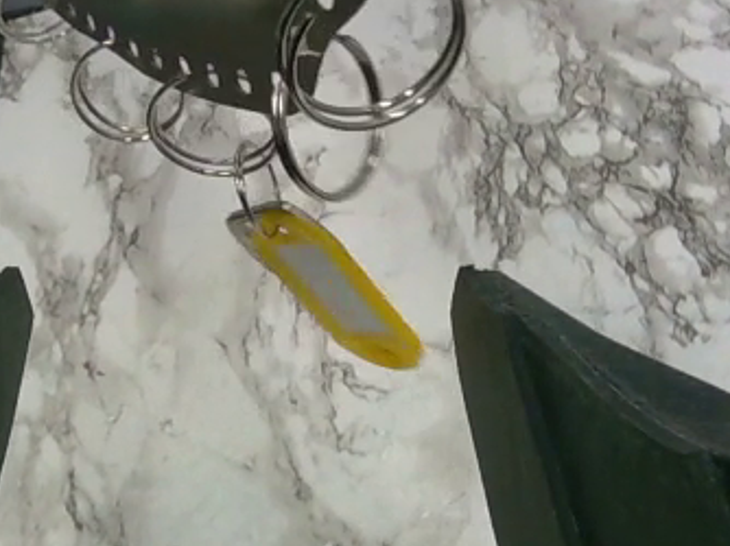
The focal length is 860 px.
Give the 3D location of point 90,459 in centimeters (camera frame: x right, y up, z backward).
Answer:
(-12.9, -8.7, -40.0)

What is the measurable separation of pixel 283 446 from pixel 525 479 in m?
0.286

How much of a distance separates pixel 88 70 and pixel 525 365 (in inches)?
21.88

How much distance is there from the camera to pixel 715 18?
1.778ft

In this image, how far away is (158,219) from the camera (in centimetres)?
49.2

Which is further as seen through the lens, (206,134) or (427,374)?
(206,134)

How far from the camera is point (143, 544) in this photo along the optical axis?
0.371m

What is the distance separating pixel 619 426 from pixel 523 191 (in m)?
0.395

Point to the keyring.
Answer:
(320, 278)

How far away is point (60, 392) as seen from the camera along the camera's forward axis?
1.397 feet

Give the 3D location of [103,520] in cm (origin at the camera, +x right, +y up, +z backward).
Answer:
(-11.6, -10.9, -38.0)

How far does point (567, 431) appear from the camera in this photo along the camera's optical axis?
10.0 centimetres

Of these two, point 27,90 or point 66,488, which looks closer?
point 66,488

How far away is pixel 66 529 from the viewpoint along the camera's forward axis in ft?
1.245

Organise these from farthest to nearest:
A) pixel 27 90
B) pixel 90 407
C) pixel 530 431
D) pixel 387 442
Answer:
pixel 27 90, pixel 90 407, pixel 387 442, pixel 530 431

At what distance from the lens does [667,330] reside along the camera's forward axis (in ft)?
1.337

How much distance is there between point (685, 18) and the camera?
546 millimetres

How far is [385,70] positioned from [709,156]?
7.83 inches
